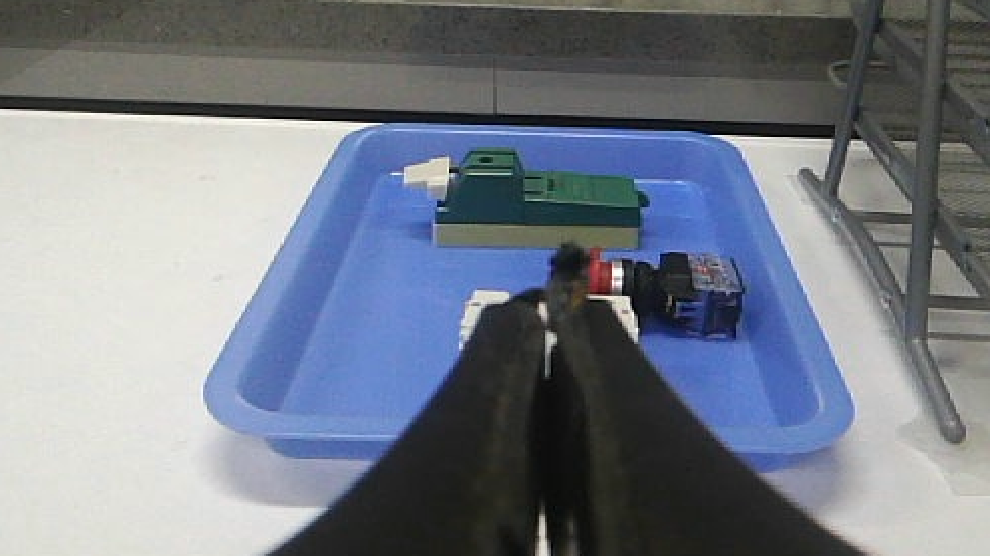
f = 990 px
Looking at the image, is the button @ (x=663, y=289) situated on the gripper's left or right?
right
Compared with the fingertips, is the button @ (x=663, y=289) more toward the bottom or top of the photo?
top
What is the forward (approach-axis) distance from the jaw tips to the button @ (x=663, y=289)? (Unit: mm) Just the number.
325
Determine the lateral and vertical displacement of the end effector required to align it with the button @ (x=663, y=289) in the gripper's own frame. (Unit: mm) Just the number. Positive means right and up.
63, -161
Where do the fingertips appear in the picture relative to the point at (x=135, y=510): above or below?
above
